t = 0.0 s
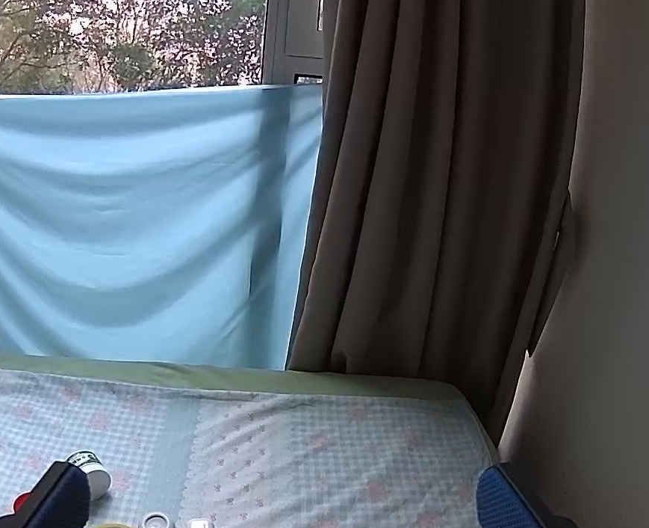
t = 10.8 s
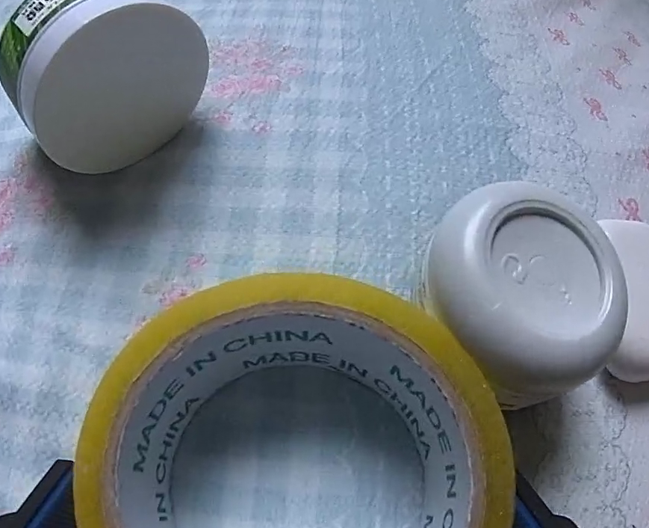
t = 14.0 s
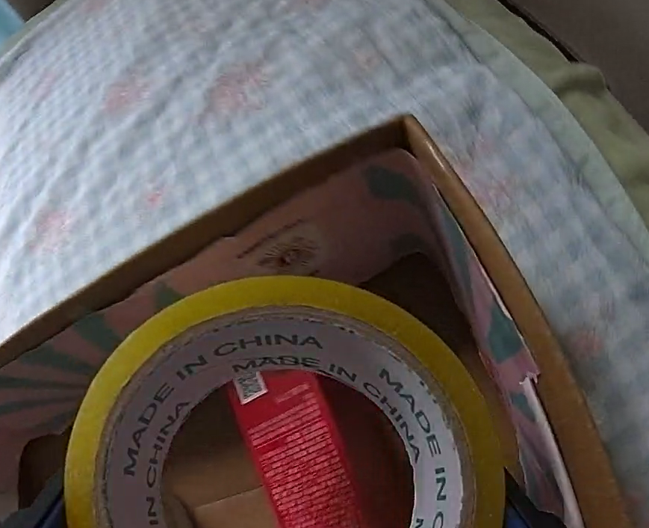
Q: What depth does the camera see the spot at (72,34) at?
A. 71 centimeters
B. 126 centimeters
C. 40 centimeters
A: C
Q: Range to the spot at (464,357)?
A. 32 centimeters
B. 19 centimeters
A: B
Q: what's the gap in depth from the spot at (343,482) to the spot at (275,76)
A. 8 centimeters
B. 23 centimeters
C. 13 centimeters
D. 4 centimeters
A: C
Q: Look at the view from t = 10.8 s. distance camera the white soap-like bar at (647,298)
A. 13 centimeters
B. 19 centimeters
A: A
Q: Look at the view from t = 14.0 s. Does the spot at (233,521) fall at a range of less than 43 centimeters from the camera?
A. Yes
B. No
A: A
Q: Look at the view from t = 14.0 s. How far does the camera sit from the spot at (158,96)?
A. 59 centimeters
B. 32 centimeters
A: B
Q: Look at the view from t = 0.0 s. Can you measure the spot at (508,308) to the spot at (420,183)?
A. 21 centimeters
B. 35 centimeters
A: B
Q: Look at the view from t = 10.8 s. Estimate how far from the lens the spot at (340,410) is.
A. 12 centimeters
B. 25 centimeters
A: A
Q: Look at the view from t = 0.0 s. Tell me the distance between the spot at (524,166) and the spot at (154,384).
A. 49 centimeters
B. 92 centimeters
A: B
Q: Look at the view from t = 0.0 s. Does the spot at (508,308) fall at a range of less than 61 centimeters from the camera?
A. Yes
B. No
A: B
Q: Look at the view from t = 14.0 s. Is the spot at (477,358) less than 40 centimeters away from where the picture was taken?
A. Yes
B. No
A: A
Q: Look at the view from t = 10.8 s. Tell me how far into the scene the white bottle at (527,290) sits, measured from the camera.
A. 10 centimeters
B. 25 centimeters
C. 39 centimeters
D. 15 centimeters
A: A
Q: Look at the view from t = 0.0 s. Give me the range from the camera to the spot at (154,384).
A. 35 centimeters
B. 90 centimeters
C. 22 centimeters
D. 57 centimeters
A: B
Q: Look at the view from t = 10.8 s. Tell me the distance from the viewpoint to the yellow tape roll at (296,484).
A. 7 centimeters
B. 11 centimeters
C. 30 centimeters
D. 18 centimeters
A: B
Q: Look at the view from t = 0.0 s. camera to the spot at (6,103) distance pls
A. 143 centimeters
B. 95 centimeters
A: B
